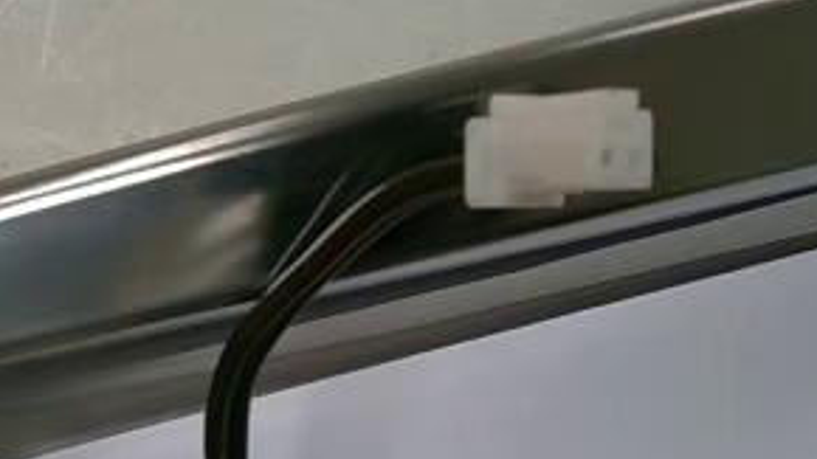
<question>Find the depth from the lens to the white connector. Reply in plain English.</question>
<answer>The camera is separated from the white connector by 3 inches.</answer>
